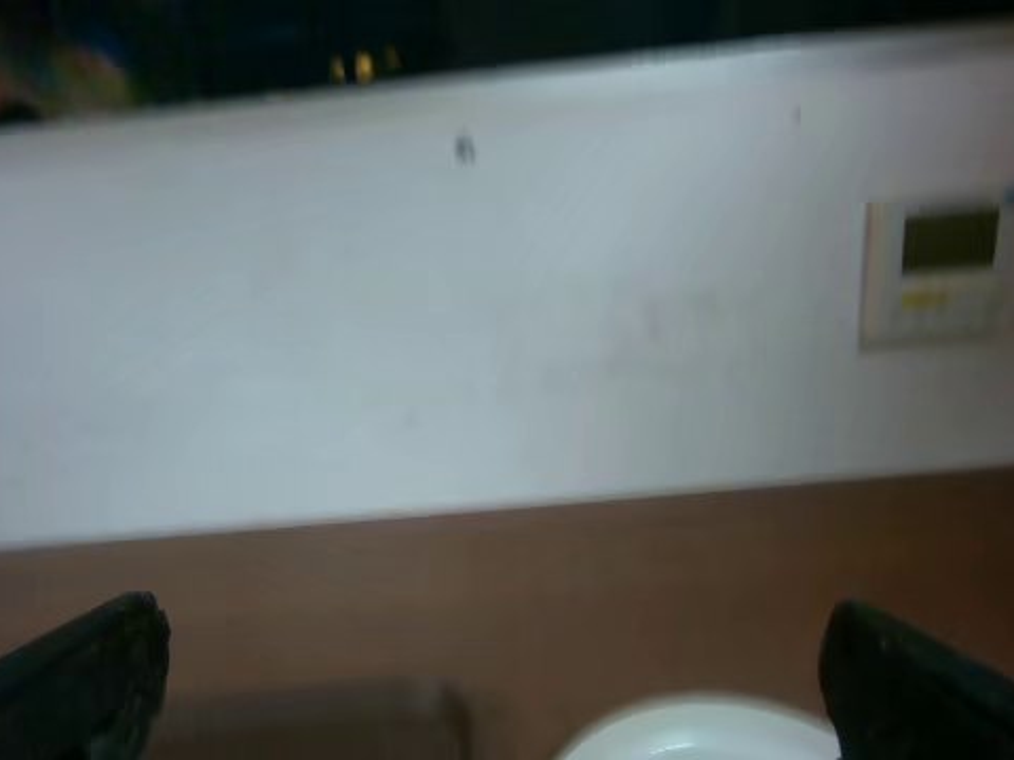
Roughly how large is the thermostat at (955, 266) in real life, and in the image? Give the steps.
Physical size ≈ 12.9 cm
Edges: (865, 266), (1008, 266)
Size in pixels = 1008 - 865 = 143 px
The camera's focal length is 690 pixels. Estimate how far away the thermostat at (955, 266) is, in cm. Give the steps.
Depth = focal length · physical size / size in pixels = 690 · 12.9 / 143 = 62.2 cm
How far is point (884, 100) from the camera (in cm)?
57.3
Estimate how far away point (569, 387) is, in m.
0.650
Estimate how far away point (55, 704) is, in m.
0.072
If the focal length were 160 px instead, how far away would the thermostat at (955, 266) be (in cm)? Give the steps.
Depth = focal length · physical size / size in pixels = 160 · 12.9 / 143 = 14.4 cm
